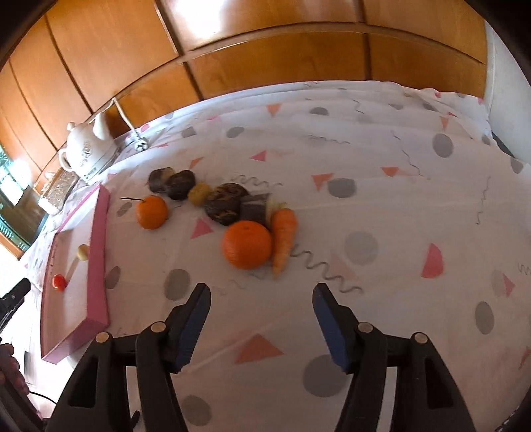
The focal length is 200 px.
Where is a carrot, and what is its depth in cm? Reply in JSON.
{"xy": [284, 224], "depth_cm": 16.4}
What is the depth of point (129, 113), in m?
0.411
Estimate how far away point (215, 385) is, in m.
0.112
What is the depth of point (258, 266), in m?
0.165
